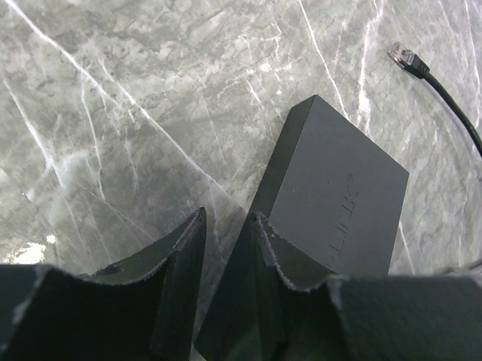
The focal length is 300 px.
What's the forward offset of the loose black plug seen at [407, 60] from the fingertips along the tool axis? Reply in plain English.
The along-axis distance from the fingertips to the loose black plug seen at [407, 60] works out to 18.7cm.
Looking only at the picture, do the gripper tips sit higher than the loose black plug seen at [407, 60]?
No.
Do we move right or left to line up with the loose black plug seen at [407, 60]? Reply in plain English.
In the photo, the loose black plug seen at [407, 60] is found to the right of the gripper.
